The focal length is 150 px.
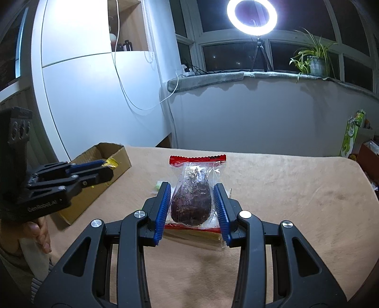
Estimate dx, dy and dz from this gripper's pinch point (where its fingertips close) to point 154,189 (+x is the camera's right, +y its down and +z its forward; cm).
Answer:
(-7.7, 4.6, 16.6)

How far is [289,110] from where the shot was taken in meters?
0.58

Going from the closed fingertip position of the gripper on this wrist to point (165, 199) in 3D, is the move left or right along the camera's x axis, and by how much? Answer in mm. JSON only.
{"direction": "left", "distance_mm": 18}

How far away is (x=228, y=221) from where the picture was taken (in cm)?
7.3

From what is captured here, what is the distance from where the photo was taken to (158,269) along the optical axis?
0.477ft

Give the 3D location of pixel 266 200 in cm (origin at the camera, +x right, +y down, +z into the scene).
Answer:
(13.3, 8.8, 21.9)

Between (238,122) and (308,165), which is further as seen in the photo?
(238,122)

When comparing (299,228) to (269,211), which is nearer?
(299,228)

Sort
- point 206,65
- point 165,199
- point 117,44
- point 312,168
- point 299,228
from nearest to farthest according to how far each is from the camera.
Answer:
point 165,199, point 299,228, point 312,168, point 117,44, point 206,65

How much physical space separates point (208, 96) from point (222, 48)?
883mm

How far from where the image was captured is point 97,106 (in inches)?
17.16

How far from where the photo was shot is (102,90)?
44.5 cm

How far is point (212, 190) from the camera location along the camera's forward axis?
0.11 meters

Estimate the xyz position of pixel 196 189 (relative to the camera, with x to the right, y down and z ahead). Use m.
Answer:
(0.005, 0.029, 0.105)

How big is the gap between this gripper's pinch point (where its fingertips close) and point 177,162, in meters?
0.03

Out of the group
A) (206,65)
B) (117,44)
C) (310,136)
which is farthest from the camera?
(206,65)

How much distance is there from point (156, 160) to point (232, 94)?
0.51 metres

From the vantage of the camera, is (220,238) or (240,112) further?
(240,112)

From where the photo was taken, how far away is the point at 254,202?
0.22 metres

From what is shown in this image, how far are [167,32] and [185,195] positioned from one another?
1.06 m

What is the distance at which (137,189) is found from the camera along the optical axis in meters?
0.30

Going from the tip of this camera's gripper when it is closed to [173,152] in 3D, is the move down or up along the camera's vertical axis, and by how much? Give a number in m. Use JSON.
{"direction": "up", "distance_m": 0.030}

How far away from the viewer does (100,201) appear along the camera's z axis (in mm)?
275

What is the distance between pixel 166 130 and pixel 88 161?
541 mm

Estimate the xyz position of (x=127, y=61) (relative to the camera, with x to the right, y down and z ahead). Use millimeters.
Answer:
(-280, -397, 527)

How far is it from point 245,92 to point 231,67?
831 mm

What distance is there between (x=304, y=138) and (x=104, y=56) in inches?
40.11
